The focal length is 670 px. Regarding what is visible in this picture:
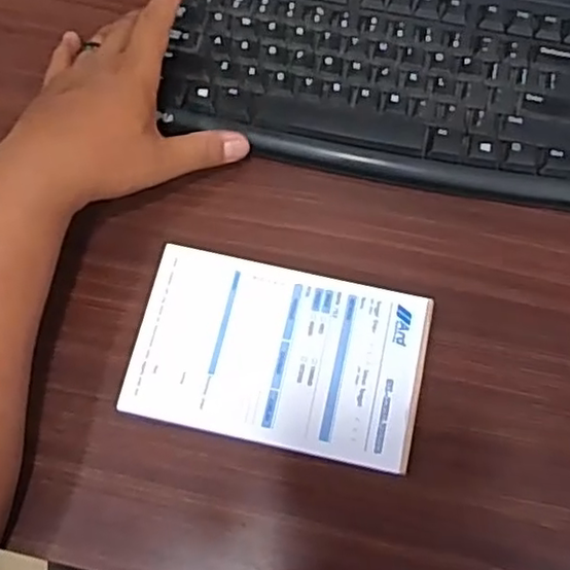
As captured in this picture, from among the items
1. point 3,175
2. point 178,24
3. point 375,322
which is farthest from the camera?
point 178,24

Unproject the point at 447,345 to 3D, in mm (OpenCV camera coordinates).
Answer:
(96, 36, 402)

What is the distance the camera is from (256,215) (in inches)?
17.36

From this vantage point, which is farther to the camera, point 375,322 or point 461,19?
point 461,19

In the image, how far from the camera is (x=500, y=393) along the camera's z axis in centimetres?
39.7

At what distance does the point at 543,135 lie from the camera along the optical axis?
1.425 ft

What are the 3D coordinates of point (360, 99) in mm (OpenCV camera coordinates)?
(50, -122, 446)

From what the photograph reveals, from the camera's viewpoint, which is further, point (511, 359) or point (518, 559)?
point (511, 359)

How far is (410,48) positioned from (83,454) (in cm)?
33.2

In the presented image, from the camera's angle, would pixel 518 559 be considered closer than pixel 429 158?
Yes

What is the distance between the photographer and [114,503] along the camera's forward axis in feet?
1.219

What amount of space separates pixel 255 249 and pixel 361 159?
0.092 meters

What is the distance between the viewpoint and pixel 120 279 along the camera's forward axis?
0.419 meters

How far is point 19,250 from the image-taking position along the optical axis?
1.150 feet

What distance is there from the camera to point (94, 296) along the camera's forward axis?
414 mm

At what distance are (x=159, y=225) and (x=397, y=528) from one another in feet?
0.763

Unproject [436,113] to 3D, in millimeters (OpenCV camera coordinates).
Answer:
(98, -111, 442)

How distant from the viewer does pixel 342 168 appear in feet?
1.459

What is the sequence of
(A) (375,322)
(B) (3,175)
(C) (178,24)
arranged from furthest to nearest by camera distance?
(C) (178,24) → (A) (375,322) → (B) (3,175)

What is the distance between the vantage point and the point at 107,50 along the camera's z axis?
0.424 meters

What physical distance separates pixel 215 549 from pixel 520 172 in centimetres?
29.3

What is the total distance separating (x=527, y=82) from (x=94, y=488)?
37.0 centimetres

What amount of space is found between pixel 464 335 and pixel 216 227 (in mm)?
169
